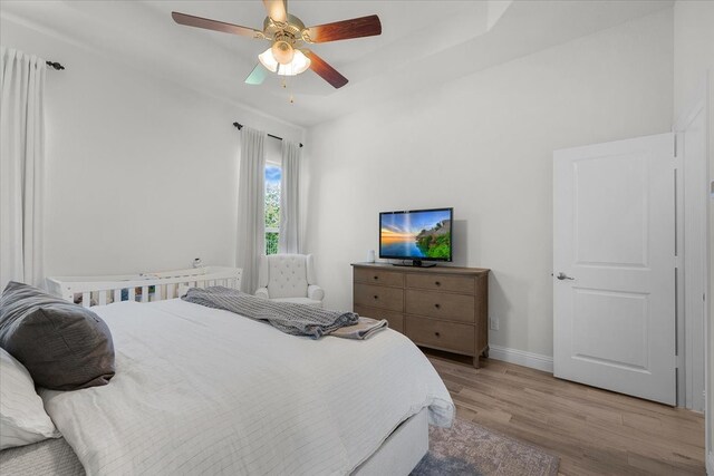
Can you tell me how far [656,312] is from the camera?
235 cm

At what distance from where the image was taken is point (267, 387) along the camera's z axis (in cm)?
104

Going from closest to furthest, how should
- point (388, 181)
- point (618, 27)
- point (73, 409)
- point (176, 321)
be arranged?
point (73, 409) < point (176, 321) < point (618, 27) < point (388, 181)

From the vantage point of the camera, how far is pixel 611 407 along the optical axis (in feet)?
7.50

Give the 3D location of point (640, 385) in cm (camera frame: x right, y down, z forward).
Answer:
(213, 111, 239)

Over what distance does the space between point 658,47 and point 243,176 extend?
13.6 ft

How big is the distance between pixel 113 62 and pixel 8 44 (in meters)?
0.69

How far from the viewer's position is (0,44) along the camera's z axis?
2.48m

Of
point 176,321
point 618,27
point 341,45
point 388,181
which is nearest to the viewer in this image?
point 176,321

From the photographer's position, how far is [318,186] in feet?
15.8

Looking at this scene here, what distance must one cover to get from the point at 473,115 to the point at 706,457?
10.0 ft

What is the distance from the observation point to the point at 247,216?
406cm

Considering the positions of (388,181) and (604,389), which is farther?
(388,181)

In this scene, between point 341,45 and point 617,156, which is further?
point 341,45

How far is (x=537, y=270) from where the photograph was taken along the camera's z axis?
3.00 meters

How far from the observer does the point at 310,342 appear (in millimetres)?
1438

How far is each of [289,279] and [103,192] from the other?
2.09m

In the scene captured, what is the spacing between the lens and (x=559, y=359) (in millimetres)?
2734

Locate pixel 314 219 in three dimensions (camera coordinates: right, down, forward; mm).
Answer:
(-655, -289, 4859)

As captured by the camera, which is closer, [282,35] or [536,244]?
[282,35]

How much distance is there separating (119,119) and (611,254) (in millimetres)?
4550

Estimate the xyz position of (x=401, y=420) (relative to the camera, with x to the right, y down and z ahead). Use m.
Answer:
(0.19, 0.80, 1.39)

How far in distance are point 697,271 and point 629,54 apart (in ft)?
5.87
